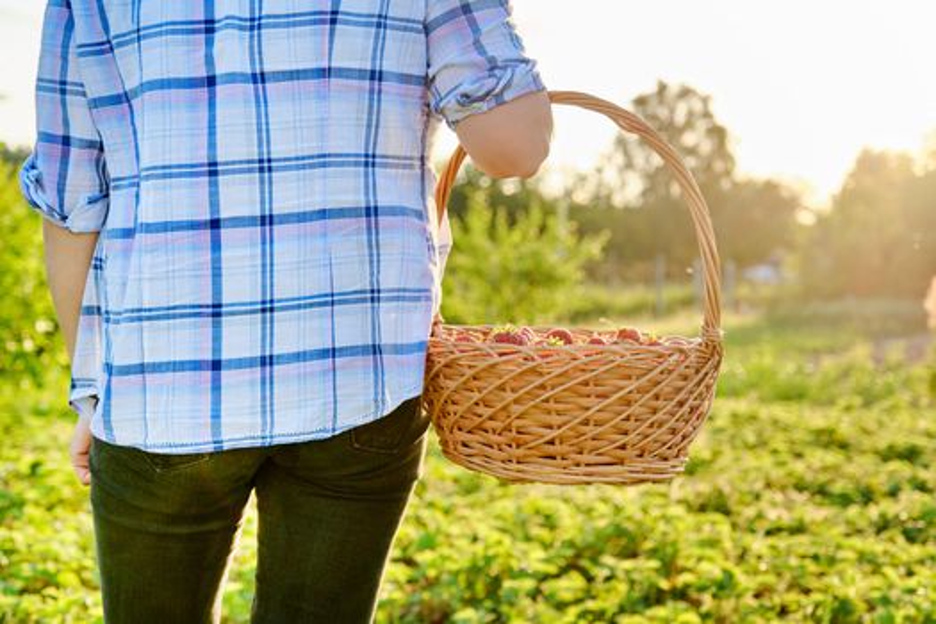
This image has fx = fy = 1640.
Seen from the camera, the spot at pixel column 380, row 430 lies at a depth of 2.01 metres.
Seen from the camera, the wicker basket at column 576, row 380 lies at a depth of 2.09 metres.
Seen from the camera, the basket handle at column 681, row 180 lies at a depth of 2.27 metres.
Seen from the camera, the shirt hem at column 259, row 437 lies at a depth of 1.95 metres.
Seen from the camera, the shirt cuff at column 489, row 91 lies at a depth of 1.96 metres.
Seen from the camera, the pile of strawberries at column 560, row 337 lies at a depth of 2.38 metres.
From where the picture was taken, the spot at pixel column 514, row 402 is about 2.12 metres away.
